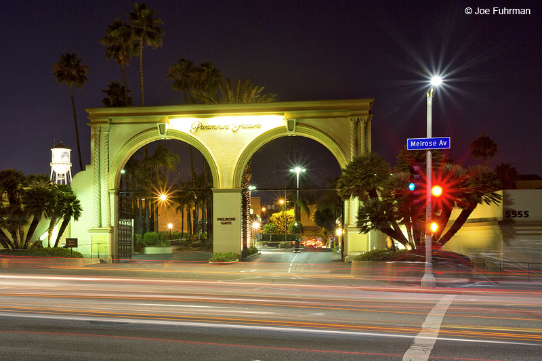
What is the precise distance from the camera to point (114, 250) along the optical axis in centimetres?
3353

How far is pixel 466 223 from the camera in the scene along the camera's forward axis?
2991 centimetres

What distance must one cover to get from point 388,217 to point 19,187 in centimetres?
2259

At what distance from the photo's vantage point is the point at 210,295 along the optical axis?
1645 cm

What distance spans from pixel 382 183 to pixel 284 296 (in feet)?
33.9

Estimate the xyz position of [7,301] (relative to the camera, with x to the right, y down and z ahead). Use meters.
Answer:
(-7.34, 3.36, 14.43)

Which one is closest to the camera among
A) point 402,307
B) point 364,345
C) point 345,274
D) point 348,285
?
point 364,345

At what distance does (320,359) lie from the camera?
814 cm

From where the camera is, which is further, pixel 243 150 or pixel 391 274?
pixel 243 150

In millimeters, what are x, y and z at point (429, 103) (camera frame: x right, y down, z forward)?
(6308, -3053, 20641)

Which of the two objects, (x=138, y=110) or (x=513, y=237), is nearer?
(x=513, y=237)

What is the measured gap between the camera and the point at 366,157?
2570cm

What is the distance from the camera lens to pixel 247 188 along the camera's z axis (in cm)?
3444

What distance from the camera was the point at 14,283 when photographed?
64.2ft

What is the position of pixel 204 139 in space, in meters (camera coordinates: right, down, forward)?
(-4.23, -2.60, 33.12)

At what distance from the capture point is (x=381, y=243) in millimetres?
30828

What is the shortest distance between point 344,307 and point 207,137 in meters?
20.9

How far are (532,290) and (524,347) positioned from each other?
1163cm

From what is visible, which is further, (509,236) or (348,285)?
(509,236)

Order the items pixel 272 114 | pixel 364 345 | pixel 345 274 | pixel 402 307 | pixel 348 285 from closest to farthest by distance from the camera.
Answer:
pixel 364 345, pixel 402 307, pixel 348 285, pixel 345 274, pixel 272 114

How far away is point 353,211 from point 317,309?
60.0ft

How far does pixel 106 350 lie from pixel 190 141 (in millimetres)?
25467

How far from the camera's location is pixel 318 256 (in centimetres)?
4284
